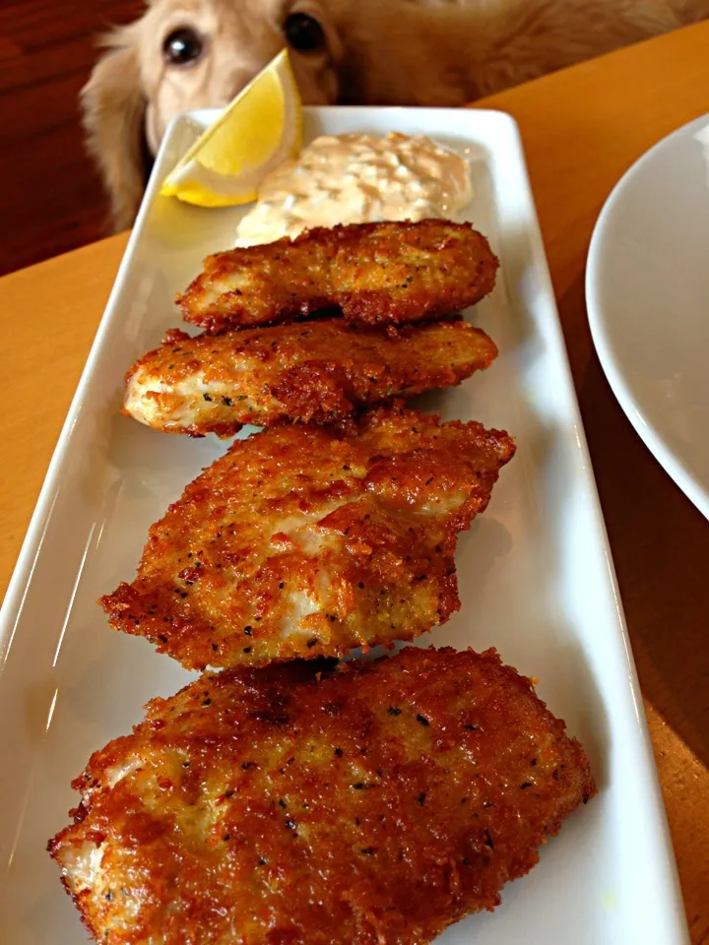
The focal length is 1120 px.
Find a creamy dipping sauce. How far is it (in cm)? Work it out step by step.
Position in the image: (358, 185)
Edges: (242, 219), (469, 167)
Apparent size = √((469 − 242)² + (219 − 167)²) = 233 px
Actual size ≈ 7.5 cm
Depth = focal length × actual size / apparent size = 1120 × 7.5 / 233 = 36.1 cm
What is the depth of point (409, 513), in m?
0.267
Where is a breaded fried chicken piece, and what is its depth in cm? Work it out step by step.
Position in the image: (314, 540)
Edges: (113, 626), (512, 452)
Apparent size = √((512 − 113)² + (626 − 452)²) = 435 px
Actual size ≈ 10.2 cm
Depth = focal length × actual size / apparent size = 1120 × 10.2 / 435 = 26.3 cm
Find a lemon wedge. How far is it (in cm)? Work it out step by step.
Position in the image: (243, 142)
Edges: (188, 203), (294, 77)
Apparent size = √((294 − 188)² + (203 − 77)²) = 165 px
Actual size ≈ 5.5 cm
Depth = focal length × actual size / apparent size = 1120 × 5.5 / 165 = 37.3 cm
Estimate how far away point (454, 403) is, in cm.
31.2
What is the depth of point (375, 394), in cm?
29.4
